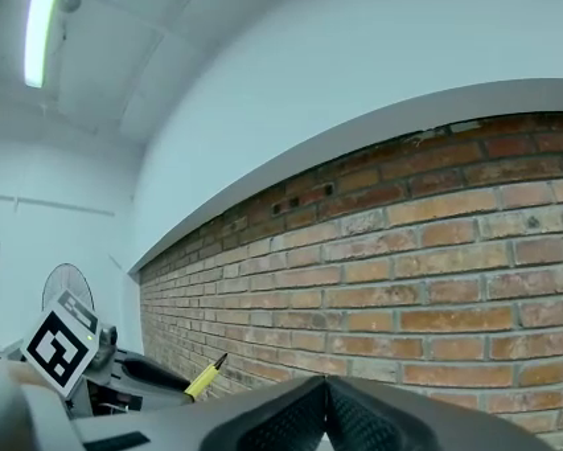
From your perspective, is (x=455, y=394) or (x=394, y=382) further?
(x=394, y=382)

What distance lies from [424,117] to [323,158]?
24.3 centimetres

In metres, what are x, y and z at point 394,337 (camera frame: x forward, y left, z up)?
(0.317, -0.224, -0.225)

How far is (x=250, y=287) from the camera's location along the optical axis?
2.157ft

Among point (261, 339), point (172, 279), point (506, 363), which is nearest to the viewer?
point (506, 363)

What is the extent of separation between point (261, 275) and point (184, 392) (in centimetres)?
44.6

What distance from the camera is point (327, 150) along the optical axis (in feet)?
1.490

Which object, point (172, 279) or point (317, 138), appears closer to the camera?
point (317, 138)

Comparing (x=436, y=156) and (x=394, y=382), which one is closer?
(x=394, y=382)

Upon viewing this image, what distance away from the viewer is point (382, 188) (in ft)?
1.383

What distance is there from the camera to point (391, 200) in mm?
400

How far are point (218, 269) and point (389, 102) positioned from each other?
2.575 ft

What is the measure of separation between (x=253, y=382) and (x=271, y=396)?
0.680m

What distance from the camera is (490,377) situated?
0.161m

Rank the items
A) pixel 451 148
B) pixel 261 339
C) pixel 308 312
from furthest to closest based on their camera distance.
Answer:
pixel 261 339 > pixel 308 312 > pixel 451 148

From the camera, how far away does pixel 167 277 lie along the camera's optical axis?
1.299 meters

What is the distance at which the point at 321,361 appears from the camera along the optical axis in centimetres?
41.6

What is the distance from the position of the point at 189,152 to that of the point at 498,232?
114.3 centimetres

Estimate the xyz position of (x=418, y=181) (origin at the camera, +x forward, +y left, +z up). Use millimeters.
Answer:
(367, -283, 106)

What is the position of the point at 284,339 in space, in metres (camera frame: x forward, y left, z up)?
(0.511, 0.002, -0.319)

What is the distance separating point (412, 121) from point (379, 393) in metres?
0.449

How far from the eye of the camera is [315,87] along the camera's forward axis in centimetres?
45.3

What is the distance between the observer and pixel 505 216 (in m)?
0.229
